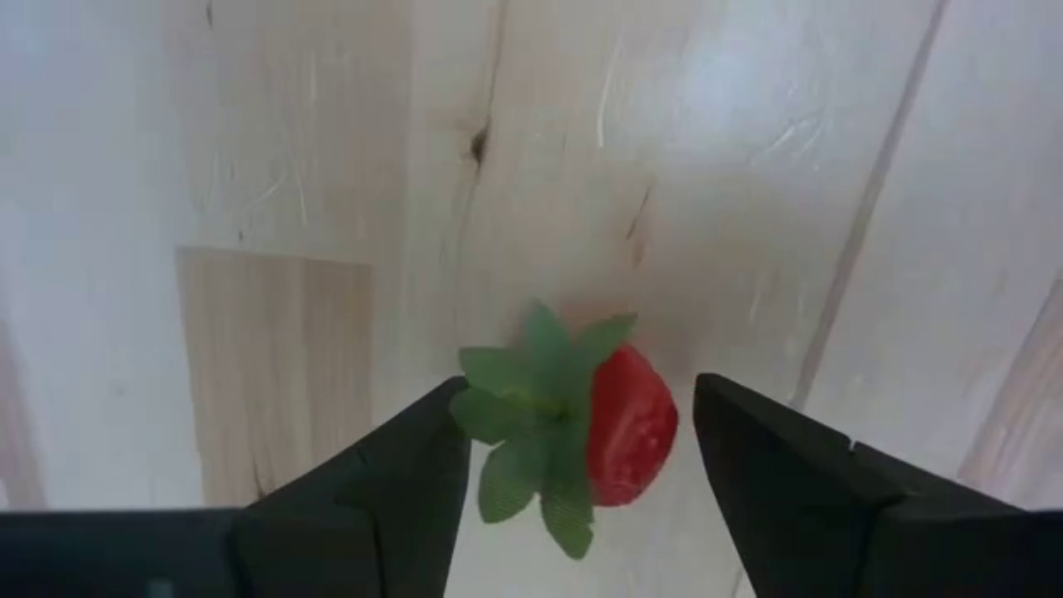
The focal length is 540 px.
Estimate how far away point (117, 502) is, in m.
0.124
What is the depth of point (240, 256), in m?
0.104
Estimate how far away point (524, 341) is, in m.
0.112
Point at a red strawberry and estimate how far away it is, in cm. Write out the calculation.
Location: (633, 406)
Endpoints: (624, 503), (640, 354)
Size in the image = √((640 − 624)² + (503 − 354)²) = 150 px
Physical size ≈ 2.7 cm
Depth = focal length × physical size / size in the image = 540 × 2.7 / 150 = 9.7 cm
